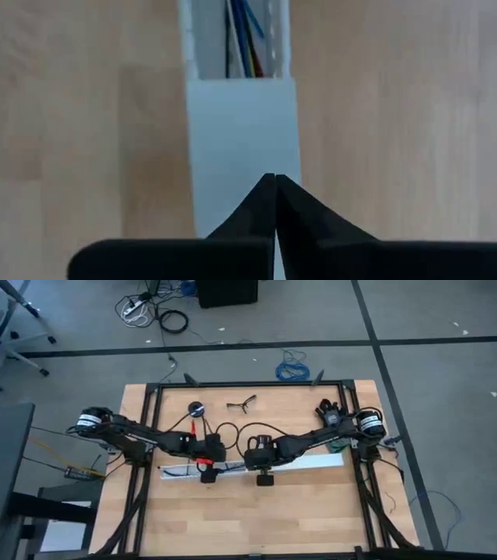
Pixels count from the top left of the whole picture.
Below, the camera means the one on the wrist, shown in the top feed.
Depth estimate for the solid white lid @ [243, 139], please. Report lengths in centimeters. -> 12.0 cm
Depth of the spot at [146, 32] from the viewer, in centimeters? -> 16.2 cm
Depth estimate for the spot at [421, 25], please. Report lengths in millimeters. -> 193 mm
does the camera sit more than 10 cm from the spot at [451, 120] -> Yes
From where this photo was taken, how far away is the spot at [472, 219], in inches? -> 7.7 in
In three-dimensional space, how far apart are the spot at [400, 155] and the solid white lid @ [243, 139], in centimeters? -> 13.4 cm
